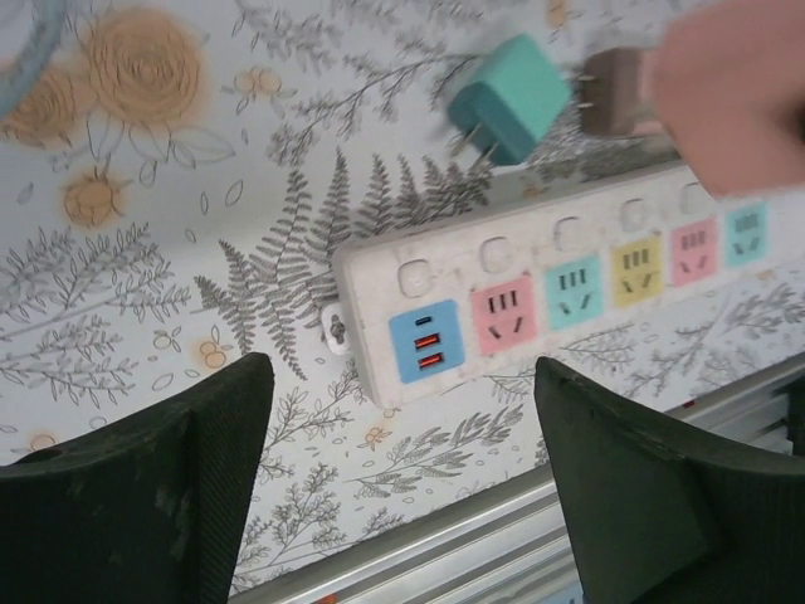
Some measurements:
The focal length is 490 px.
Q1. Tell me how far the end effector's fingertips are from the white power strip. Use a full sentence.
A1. The white power strip sits 13.6 cm from the gripper's fingertips.

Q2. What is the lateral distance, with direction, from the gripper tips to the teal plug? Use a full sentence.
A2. Seen from the wrist camera, the teal plug is offset from the fingertips by 4.7 cm right.

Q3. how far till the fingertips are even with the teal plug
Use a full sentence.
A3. Measured along the approach axis, the fingertips are short of the teal plug by 13.3 cm.

